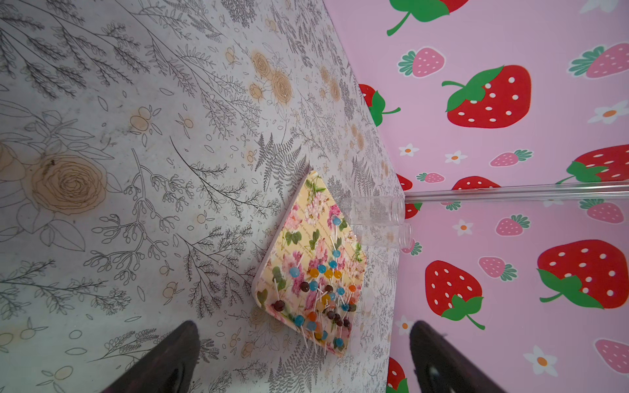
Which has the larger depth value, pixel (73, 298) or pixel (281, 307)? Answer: pixel (281, 307)
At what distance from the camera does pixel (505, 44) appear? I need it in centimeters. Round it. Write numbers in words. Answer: forty-three centimetres
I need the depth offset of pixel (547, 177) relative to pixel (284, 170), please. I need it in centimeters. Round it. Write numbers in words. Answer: thirty-seven centimetres
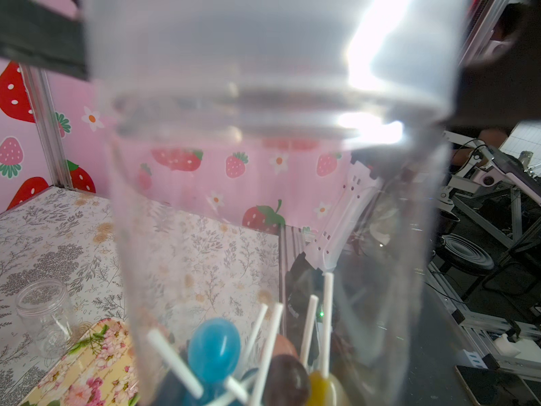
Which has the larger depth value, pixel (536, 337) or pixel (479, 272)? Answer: pixel (479, 272)
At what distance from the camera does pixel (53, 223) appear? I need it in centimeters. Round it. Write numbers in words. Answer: fifty-seven centimetres
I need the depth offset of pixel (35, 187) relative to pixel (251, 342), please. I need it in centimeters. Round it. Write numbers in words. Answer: thirty-seven centimetres
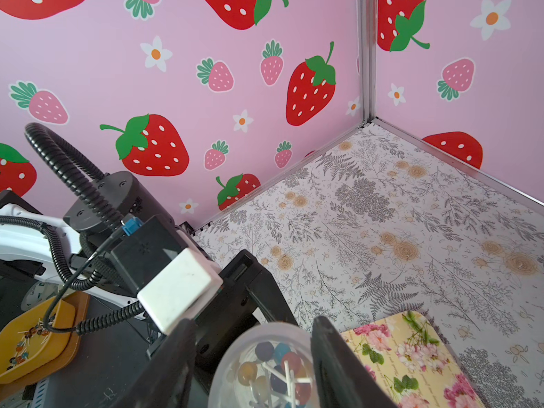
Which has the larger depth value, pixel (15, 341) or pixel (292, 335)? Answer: pixel (15, 341)
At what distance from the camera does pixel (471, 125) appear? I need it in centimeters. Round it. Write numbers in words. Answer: fifty-eight centimetres
